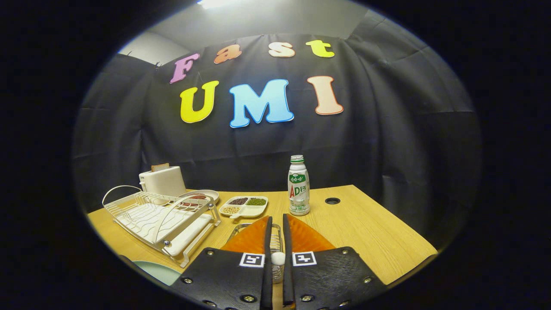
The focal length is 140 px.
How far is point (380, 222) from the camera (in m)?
0.259
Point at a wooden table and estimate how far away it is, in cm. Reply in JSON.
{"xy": [366, 232], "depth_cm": 23.9}
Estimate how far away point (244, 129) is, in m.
0.697
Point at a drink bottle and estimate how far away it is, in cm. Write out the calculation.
Location: (298, 186)
Opposite edges: (287, 186), (309, 184)
Apparent span = √((309 - 287)² + (186 - 184)²) = 22 px
True span ≈ 5.9 cm
Depth = focal length × true span / apparent span = 140 × 5.9 / 22 = 37.5 cm
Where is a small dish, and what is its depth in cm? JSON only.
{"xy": [200, 196], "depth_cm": 51.8}
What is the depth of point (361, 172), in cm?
68.7
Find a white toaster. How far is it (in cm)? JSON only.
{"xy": [162, 181], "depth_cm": 42.7}
